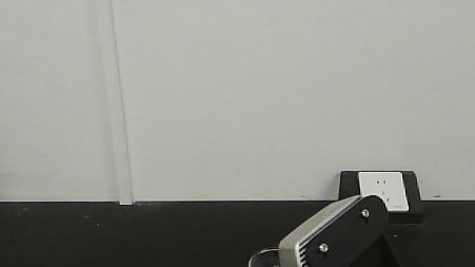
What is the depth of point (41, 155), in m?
1.029
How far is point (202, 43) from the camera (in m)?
0.934
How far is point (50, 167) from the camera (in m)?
1.041
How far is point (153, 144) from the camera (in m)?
1.013
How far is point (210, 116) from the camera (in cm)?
99.1
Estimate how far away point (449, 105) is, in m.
0.994
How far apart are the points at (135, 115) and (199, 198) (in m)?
0.213
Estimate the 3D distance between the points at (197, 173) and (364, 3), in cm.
45.0
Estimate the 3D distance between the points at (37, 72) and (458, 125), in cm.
80.8
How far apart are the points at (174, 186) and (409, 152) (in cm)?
47.6
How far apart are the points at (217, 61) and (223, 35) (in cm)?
4.8
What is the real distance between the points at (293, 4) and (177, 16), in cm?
20.5
